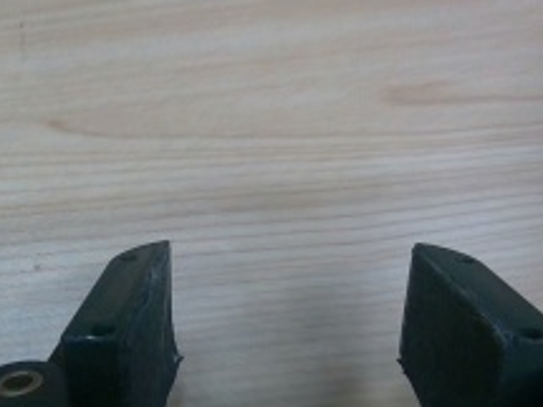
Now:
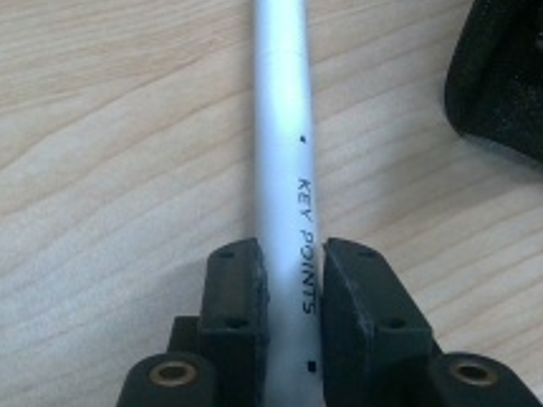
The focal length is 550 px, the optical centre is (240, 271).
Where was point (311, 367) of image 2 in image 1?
moved
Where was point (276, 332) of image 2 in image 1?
moved
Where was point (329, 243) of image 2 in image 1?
on the gripper
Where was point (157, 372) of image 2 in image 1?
on the gripper
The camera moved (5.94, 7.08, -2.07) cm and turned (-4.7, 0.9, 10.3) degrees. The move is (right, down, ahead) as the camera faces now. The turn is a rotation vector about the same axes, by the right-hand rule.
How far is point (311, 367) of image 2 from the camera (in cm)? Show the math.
Same point in image 1: it moved, so can't triangulate
Depth by eye ≈ 9.1 cm
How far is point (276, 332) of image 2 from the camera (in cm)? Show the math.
Same point in image 1: it moved, so can't triangulate
Depth by eye ≈ 9.2 cm
